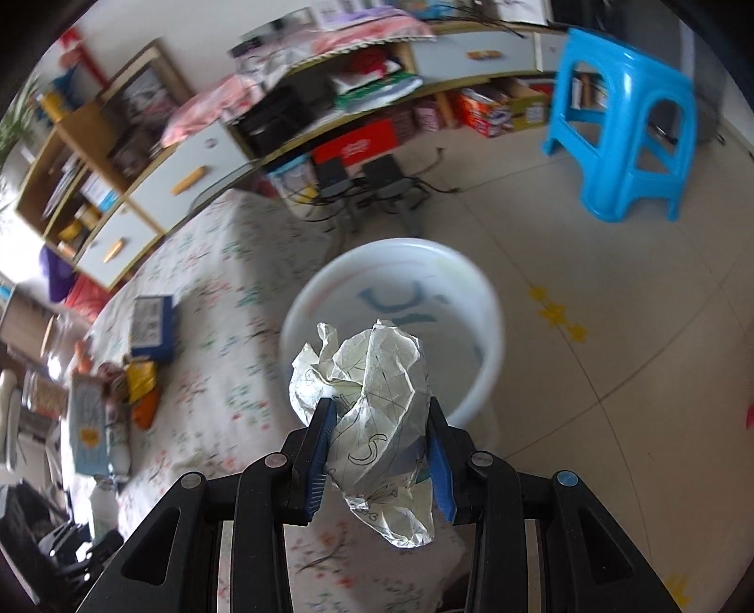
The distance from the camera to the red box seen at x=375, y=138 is 79.9 cm.
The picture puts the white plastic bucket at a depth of 30.8 cm.
